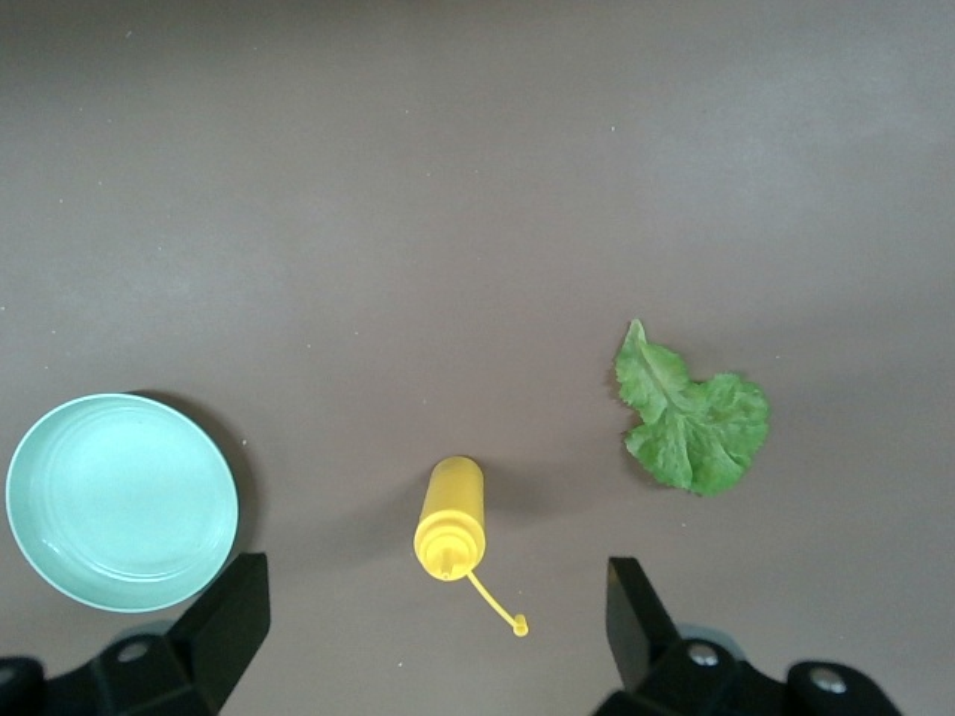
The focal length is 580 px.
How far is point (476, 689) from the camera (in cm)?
55.0
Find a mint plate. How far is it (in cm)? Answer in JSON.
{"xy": [124, 500], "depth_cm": 51.5}
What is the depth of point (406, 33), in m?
0.471
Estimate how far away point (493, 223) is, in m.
0.491
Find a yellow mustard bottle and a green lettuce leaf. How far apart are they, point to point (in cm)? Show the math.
Yellow mustard bottle: at (451, 515), depth ≈ 38.4 cm
Green lettuce leaf: at (690, 422), depth ≈ 50.7 cm
Difference in the image plane ≈ 20.9 cm
Depth difference = 50.7 - 38.4 = 12.3 cm
Total distance = sqrt(difference in the image plane^2 + depth difference^2) = sqrt(20.9^2 + 12.3^2) = 24.3 cm
